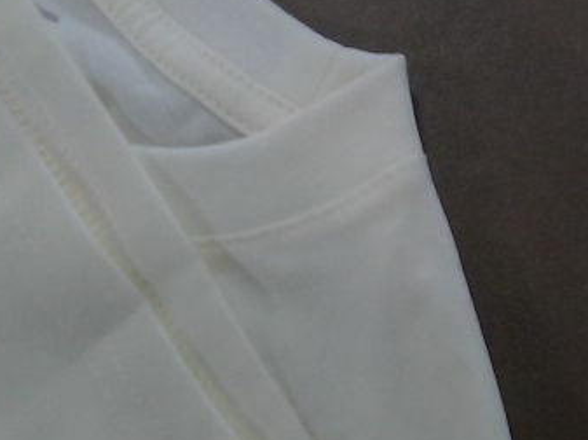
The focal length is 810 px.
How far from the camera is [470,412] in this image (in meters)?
0.154

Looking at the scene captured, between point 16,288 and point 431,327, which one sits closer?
point 431,327

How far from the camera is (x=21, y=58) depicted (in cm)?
19.8

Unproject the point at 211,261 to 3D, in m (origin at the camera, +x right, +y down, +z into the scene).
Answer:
(-0.018, 0.009, 0.176)

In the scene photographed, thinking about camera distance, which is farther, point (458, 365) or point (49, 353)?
point (49, 353)

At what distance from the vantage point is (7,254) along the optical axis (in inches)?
7.32

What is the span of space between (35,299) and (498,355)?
10.1 centimetres

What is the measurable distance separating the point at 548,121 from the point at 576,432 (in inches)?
2.53

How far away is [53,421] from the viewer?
0.176 m

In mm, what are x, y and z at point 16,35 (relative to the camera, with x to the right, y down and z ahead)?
(-64, -42, 199)

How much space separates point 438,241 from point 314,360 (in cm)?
3.6

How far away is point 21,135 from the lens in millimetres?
194

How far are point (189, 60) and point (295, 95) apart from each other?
0.089 ft

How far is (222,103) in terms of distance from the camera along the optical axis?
18.5 centimetres

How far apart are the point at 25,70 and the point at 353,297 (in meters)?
0.094

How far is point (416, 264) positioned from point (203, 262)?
1.82 inches

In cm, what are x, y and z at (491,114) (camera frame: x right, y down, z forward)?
(4.2, -2.2, 17.1)

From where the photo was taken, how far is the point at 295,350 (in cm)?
16.7

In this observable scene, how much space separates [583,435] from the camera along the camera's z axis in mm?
150

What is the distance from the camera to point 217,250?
177 mm

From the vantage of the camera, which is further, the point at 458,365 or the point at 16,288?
the point at 16,288
